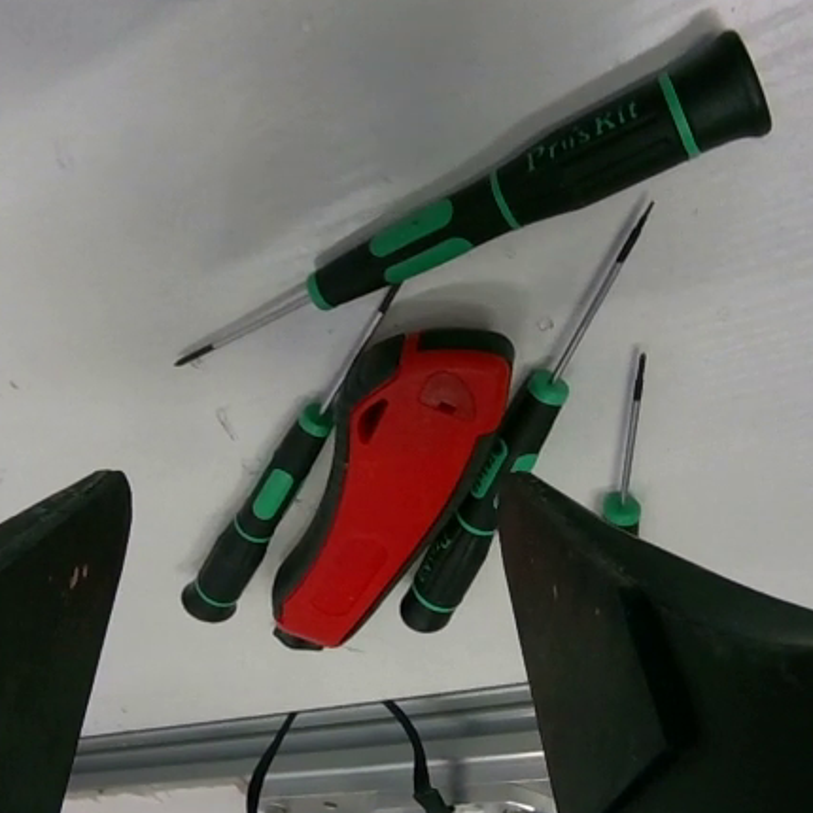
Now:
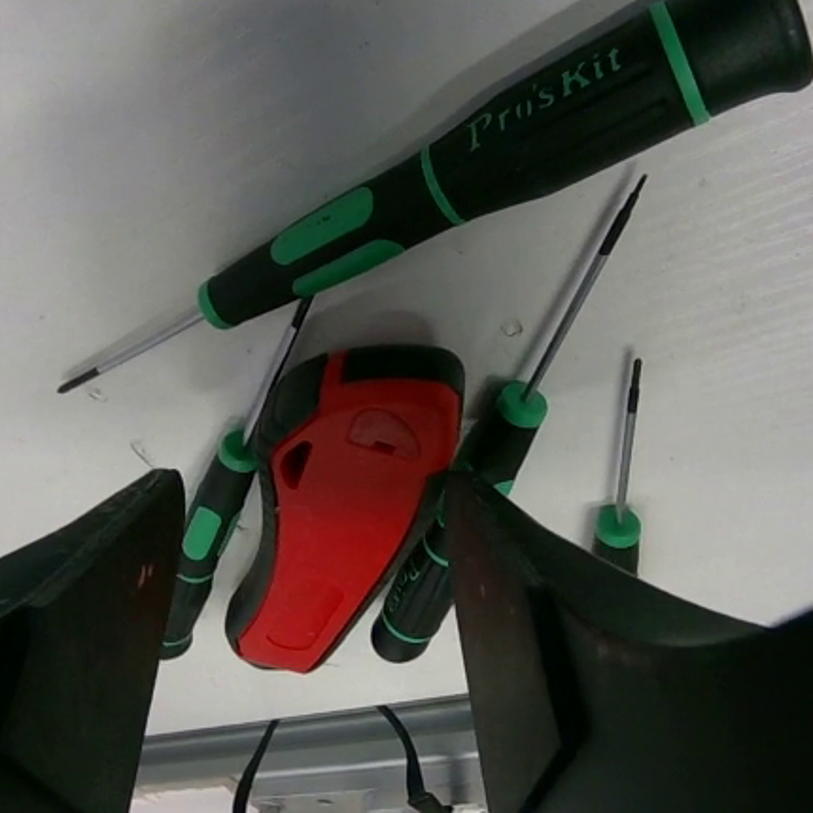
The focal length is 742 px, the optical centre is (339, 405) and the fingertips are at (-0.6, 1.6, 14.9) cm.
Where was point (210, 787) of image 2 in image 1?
[222, 786]
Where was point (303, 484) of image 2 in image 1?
[374, 440]
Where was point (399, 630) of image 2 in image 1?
[428, 599]
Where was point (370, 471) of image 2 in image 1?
[432, 430]
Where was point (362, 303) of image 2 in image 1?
[433, 295]
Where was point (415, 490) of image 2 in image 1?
[465, 450]
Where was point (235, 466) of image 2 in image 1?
[312, 430]
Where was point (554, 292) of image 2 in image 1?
[580, 293]
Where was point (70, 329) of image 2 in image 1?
[195, 307]
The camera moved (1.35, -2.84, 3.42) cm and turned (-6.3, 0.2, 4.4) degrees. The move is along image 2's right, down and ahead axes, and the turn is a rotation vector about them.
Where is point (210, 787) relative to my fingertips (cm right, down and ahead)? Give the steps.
In image 1: (222, 786)
Lens distortion: small
Without the rotation = (222, 786) rotated by (6.3, -0.2, -4.4) degrees = (250, 696)
Disparity in y = 696 - 787 = -91 px
Pixels from centre = 696 - 405 = 291 px
Depth = (focal length * move down - pixels from centre * move ahead) / disparity = (742 * (-2.84) - 291 * 3.42) / (-91) = (-2107.28 - 995.22) / (-91) = -3102.5 / (-91) = 34.1 cm
Right of the camera: about -6.0 cm
Down from the camera: about 17.8 cm
Offset = (right, down, depth) - fingertips = (-6.0, 17.8, 34.1) - (-0.6, 1.6, 14.9) = (-5.4, 16.2, 19.2) cm
Between the fingers? no
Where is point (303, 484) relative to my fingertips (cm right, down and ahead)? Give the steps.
In image 1: (374, 440)
Lens distortion: small
Without the rotation = (374, 440) rotated by (6.3, -0.2, -4.4) degrees = (371, 356)
Disparity in y = 356 - 484 = -128 px
Pixels from centre = 356 - 405 = -49 px
Depth = (focal length * move down - pixels from centre * move ahead) / disparity = (742 * (-2.84) - (-49) * 3.42) / (-128) = (-2107.28 - (-167.58)) / (-128) = -1939.7 / (-128) = 15.2 cm
Right of the camera = (x - centre x) * depth / focal length = (303 - 339) * 15.2 / 742 = -0.7 cm
Down from the camera = (y - centre y) * depth / focal length = (484 - 405) * 15.2 / 742 = 1.6 cm
Offset = (right, down, depth) - fingertips = (-0.7, 1.6, 15.2) - (-0.6, 1.6, 14.9) = (-0.1, 0.0, 0.3) cm
Between the fingers? yes
